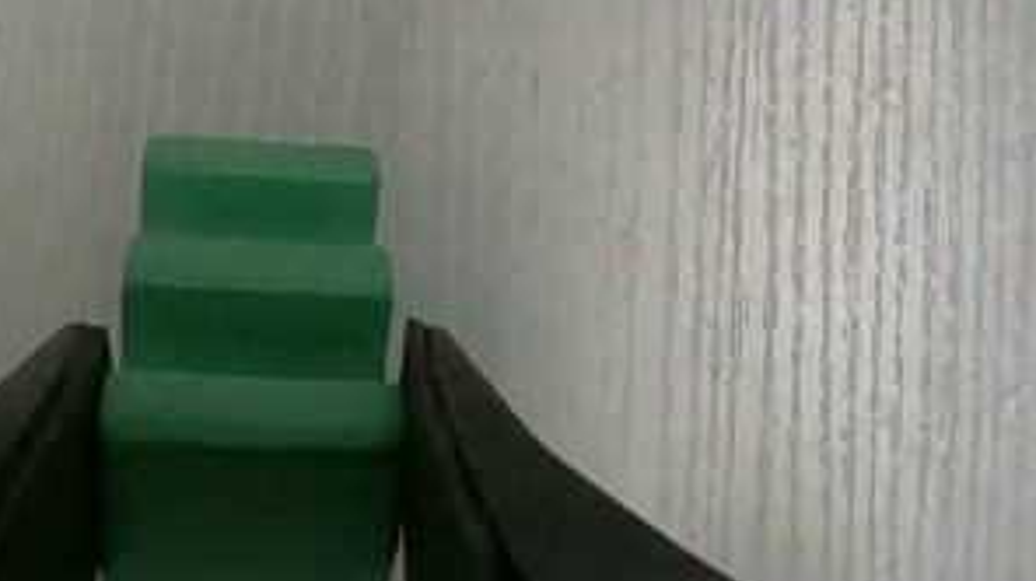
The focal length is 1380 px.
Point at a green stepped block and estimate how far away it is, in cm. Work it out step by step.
Location: (250, 432)
Endpoints: (106, 392), (397, 392)
Size in pixels = 397 - 106 = 291 px
Actual size ≈ 2.8 cm
Depth = focal length · actual size / size in pixels = 1380 · 2.8 / 291 = 13.3 cm
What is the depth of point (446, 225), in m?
0.19
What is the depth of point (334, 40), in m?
0.20
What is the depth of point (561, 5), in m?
0.19
